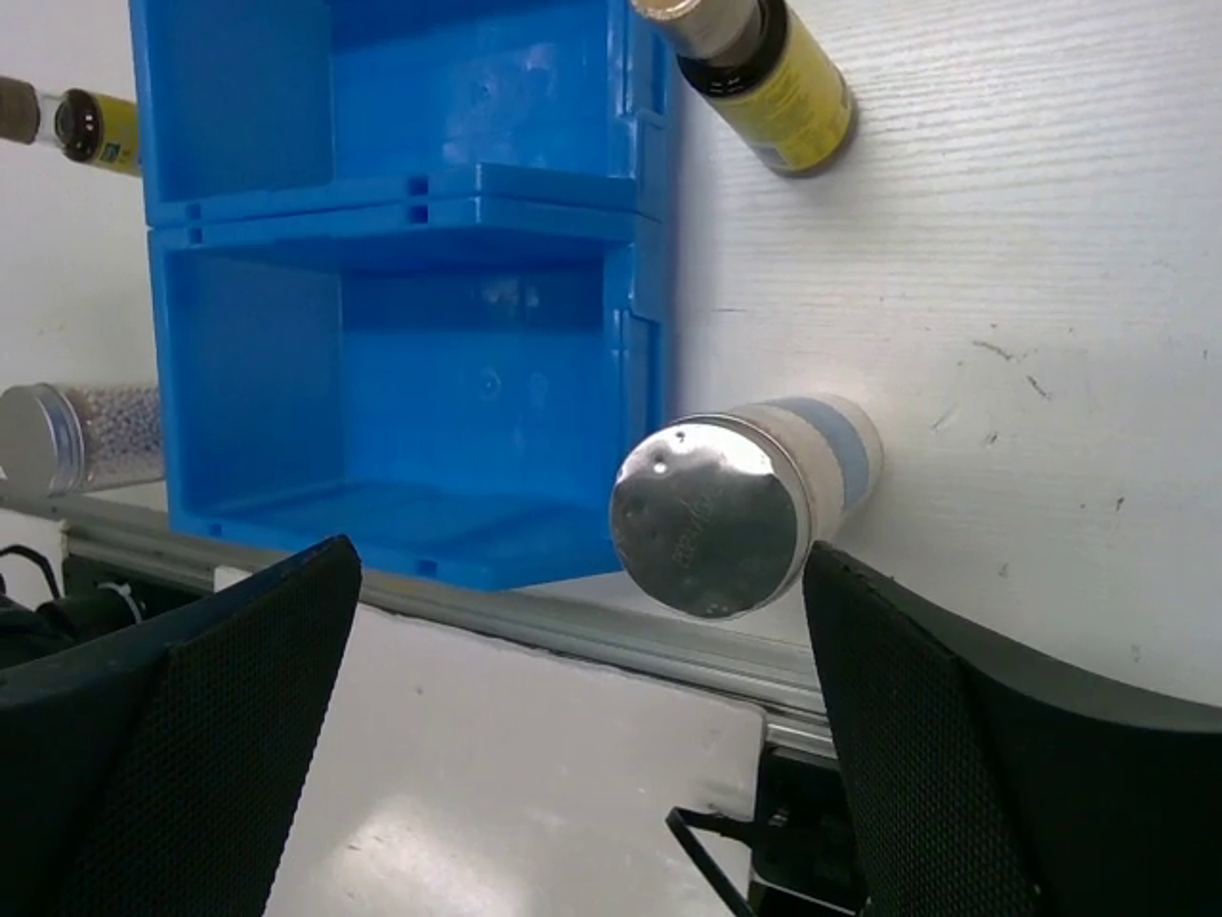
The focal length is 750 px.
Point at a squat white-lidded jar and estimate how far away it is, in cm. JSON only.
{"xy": [722, 501], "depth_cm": 20.4}
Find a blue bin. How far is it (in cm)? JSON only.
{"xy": [426, 381], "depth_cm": 43.3}
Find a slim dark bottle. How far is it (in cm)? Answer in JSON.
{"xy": [90, 125], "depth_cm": 38.5}
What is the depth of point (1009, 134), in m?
0.288
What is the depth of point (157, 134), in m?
0.351
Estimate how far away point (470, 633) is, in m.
0.445
